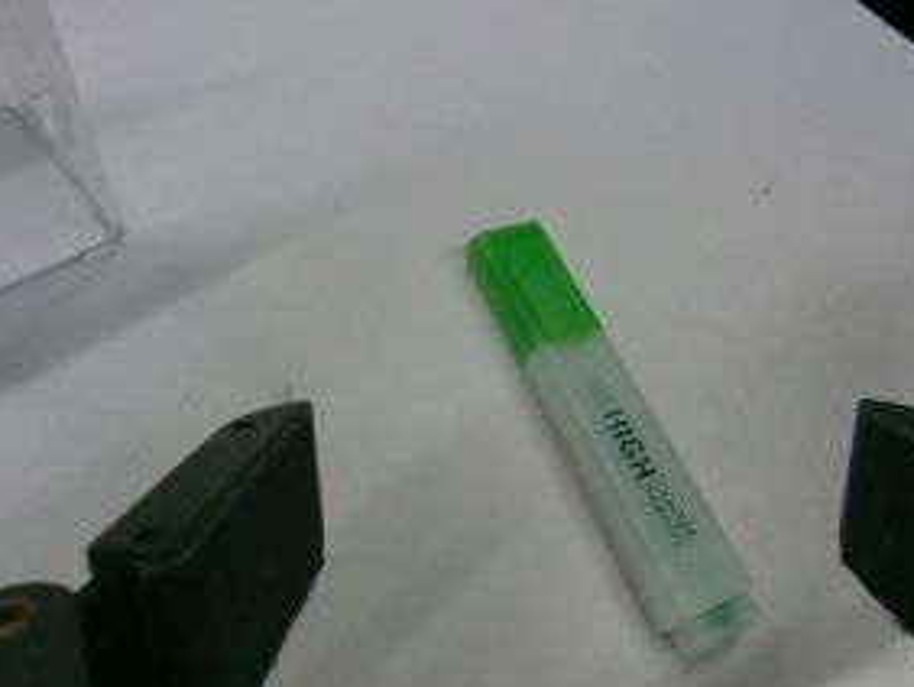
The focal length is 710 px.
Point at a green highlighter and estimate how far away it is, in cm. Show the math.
Pixel: (610, 432)
Endpoints: (510, 229), (722, 645)
Size in pixels = √((722 - 510)² + (645 - 229)²) = 467 px
Physical size ≈ 11.9 cm
Distance = focal length · physical size / size in pixels = 710 · 11.9 / 467 = 18.1 cm
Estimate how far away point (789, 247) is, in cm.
24.3
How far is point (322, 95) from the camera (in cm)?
22.4
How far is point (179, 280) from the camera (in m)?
0.180
